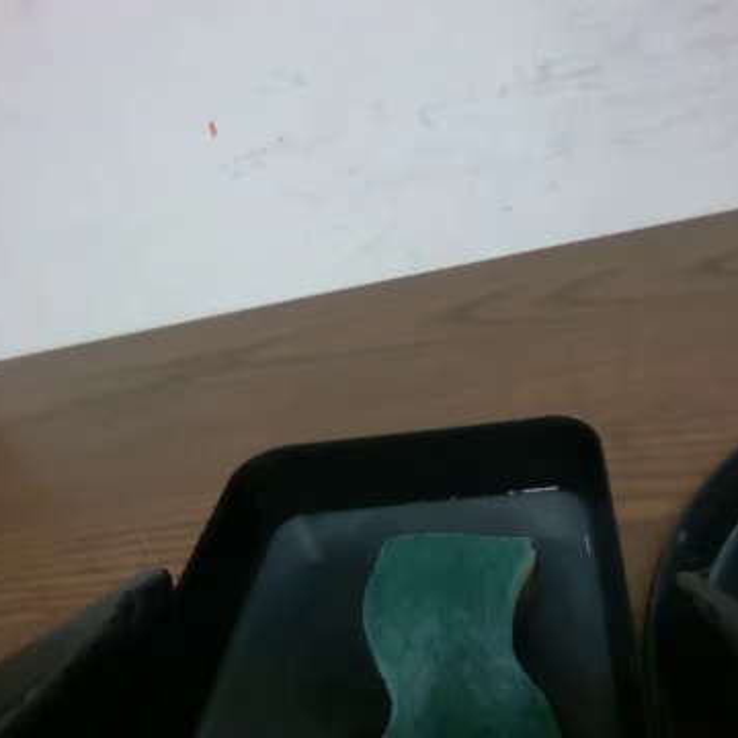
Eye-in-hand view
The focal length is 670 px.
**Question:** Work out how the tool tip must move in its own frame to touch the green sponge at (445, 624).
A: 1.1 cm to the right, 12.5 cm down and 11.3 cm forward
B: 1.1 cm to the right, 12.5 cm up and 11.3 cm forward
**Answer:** A

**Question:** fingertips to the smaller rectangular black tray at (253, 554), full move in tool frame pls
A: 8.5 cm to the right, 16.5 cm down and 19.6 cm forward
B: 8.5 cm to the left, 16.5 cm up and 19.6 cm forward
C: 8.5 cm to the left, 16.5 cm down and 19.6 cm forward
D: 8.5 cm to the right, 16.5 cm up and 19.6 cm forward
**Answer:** C

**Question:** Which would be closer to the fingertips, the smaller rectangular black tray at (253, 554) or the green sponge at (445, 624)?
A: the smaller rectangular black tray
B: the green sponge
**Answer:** B

